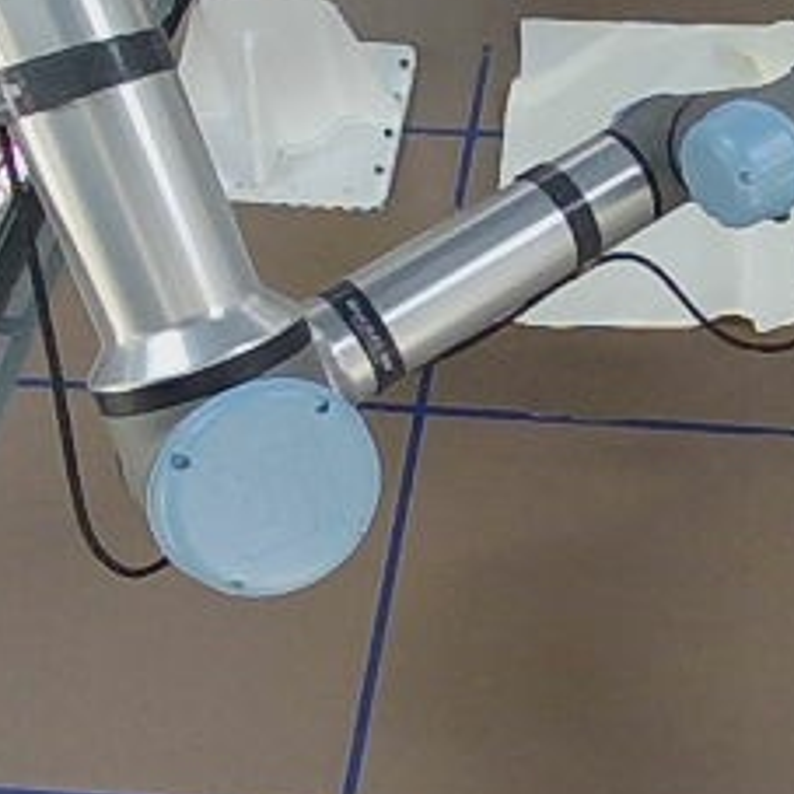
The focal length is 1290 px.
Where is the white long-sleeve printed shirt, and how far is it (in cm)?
(568, 89), 151.2 cm
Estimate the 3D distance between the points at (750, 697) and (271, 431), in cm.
57.4
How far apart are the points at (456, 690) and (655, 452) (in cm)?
29.8
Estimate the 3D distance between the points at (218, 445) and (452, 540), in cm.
55.1
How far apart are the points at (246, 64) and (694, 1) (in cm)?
58.7
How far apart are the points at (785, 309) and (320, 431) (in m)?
0.762
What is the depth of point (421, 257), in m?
0.842
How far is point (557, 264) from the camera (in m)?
0.878
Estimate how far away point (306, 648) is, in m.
1.106
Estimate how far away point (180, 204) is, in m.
0.626
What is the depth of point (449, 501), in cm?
119.1
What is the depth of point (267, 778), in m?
1.039
